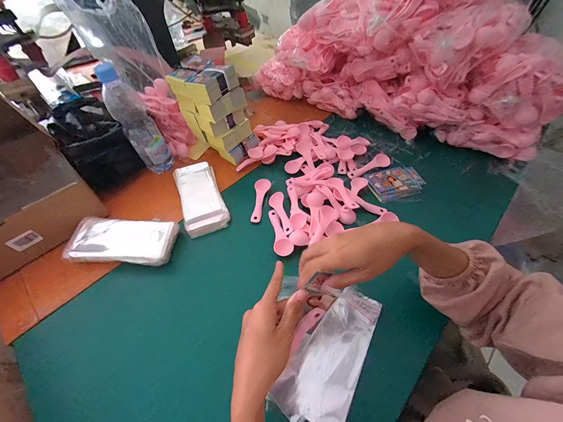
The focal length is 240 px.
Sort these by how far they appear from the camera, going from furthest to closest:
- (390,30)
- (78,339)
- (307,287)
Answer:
(390,30) → (78,339) → (307,287)

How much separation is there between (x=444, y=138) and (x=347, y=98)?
266 millimetres

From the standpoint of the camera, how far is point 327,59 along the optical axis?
633mm

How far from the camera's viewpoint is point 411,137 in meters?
0.624

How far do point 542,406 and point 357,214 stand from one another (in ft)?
1.109

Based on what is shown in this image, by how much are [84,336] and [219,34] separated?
105.0cm

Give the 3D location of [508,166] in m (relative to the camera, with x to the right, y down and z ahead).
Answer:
(0.489, -0.096, 0.527)

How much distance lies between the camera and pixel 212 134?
1.845 feet

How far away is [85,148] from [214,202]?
29.7cm

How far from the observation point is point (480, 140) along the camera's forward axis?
0.533 metres

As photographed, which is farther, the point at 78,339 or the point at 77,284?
the point at 77,284

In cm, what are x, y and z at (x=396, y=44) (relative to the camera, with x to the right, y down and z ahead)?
(25.0, -36.3, 53.1)

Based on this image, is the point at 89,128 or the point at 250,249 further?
the point at 89,128

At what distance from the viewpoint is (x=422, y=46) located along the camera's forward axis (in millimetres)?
492

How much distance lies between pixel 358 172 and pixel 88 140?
23.49 inches

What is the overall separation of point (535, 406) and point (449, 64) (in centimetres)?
53.4

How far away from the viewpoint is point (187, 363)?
395mm

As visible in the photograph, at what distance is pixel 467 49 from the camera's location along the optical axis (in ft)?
1.448

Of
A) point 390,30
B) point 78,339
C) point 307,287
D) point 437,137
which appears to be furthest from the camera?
point 437,137

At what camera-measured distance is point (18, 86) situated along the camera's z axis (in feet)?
1.856

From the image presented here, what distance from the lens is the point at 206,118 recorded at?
543 mm

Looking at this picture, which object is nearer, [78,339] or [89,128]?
[78,339]

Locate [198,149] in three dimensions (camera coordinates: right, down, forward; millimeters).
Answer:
(-217, -159, 636)
